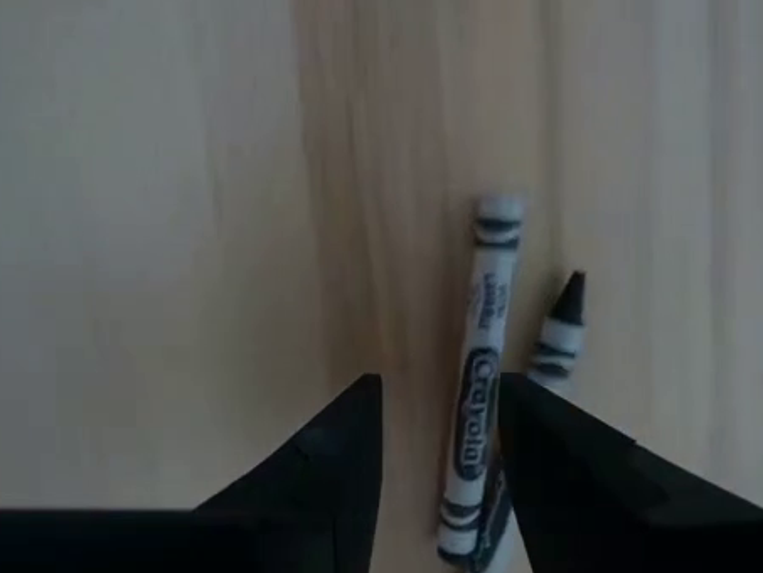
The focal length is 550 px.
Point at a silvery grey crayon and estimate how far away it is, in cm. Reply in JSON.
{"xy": [501, 211], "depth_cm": 11.2}
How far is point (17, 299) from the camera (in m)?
0.103
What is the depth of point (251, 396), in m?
0.113
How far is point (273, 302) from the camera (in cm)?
11.0
